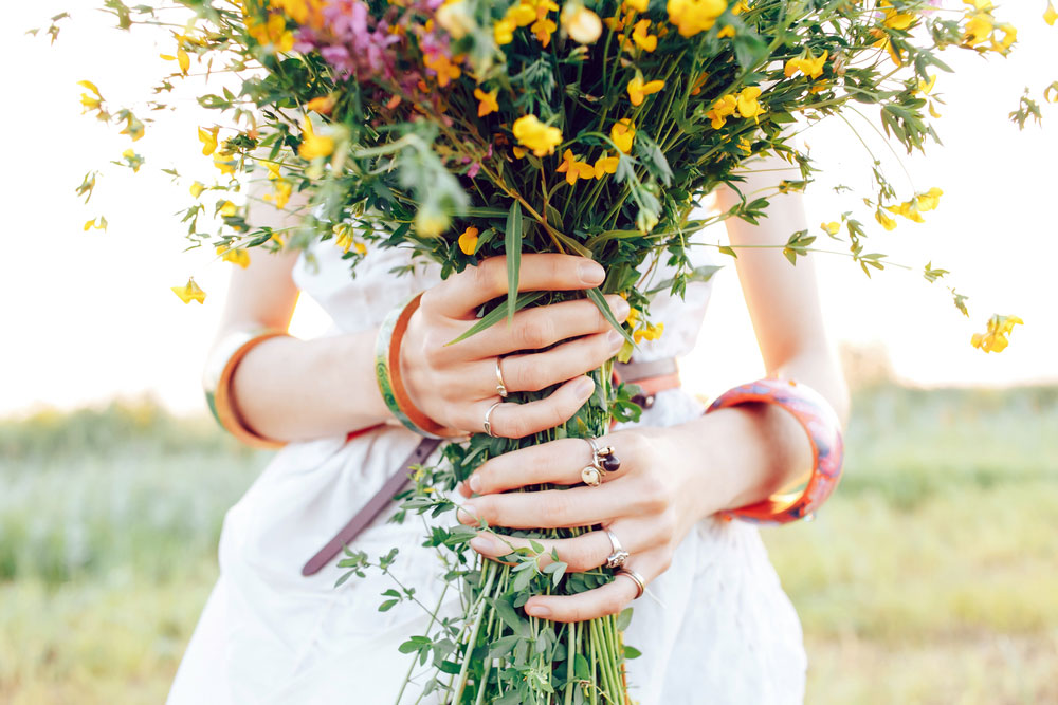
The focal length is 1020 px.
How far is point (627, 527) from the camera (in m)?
0.488
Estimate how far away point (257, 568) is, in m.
0.574
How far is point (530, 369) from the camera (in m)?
0.461
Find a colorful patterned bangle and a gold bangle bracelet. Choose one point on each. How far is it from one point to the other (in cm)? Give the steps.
Colorful patterned bangle: at (818, 441), depth ≈ 56.6 cm
Gold bangle bracelet: at (223, 383), depth ≈ 62.0 cm
Offset across the image ≈ 34.7 cm
Depth offset = 62.0 − 56.6 = 5.4 cm
Total distance = √(offset across the image² + depth offset²) = √(34.7² + 5.4²) = 35.1 cm
